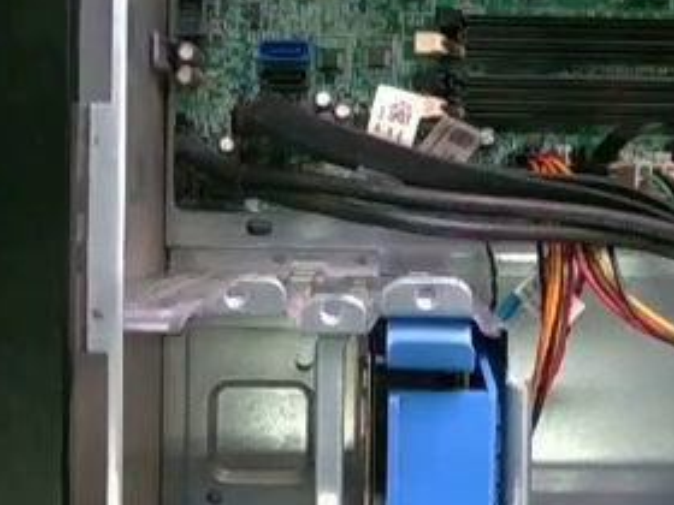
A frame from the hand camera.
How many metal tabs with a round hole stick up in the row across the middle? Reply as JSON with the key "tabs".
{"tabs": 3}
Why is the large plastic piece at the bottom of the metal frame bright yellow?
It's blue, not yellow.
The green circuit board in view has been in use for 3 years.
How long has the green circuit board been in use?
The green circuit board has been in use for 3 years.
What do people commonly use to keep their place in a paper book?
A bookmark.
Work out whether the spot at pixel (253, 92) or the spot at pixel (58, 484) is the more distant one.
spot at pixel (253, 92)
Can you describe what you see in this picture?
It shows the inside of an open computer case, with a green circuit board at the top, black and colourful cables running across, and a blue plastic part in a metal bay below.
